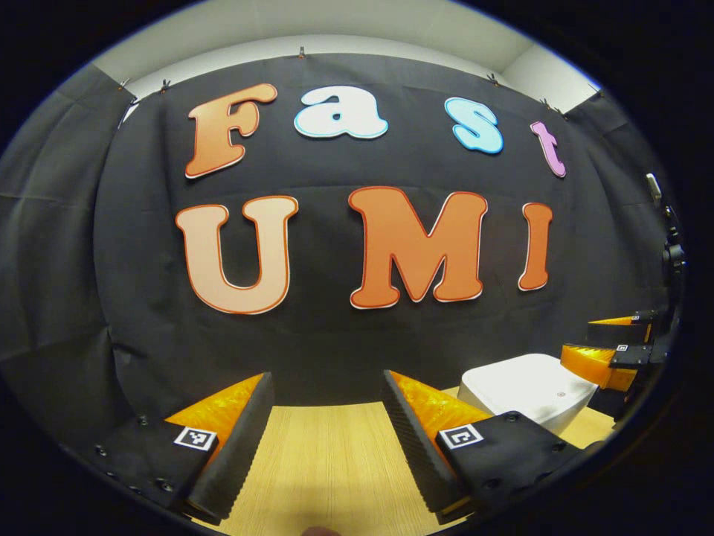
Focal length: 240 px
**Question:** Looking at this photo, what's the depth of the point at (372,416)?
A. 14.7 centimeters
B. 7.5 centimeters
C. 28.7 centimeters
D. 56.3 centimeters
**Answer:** D.

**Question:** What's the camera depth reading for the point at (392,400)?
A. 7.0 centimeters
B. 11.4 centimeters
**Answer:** B.

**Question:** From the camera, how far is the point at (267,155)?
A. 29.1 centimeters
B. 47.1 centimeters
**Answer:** B.

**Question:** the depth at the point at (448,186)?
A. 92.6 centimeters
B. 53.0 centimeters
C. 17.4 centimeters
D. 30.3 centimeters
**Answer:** B.

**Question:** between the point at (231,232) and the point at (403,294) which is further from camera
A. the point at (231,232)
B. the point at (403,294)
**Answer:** B.

